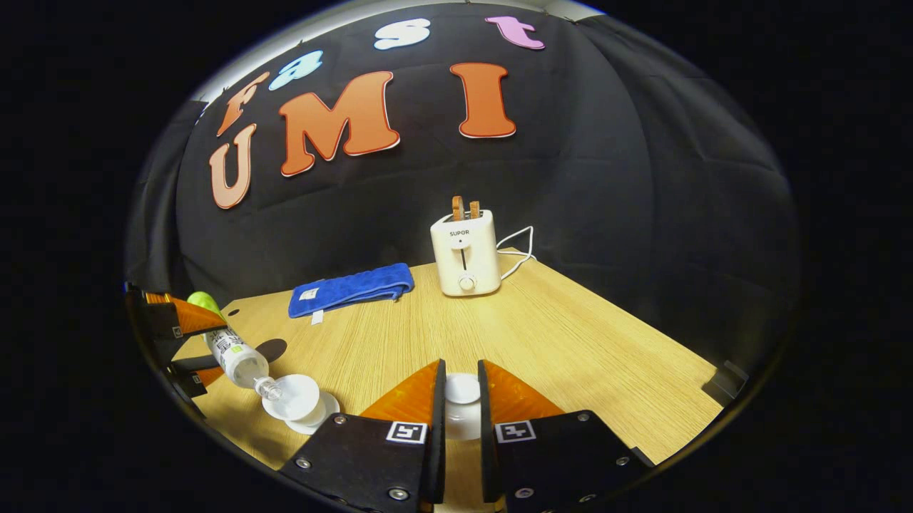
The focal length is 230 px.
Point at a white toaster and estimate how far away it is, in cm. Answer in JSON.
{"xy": [464, 243], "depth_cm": 42.0}
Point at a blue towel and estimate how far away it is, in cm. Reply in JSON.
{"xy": [379, 283], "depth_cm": 54.1}
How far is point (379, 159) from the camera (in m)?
0.53
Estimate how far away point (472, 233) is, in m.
0.42
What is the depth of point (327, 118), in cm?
43.1
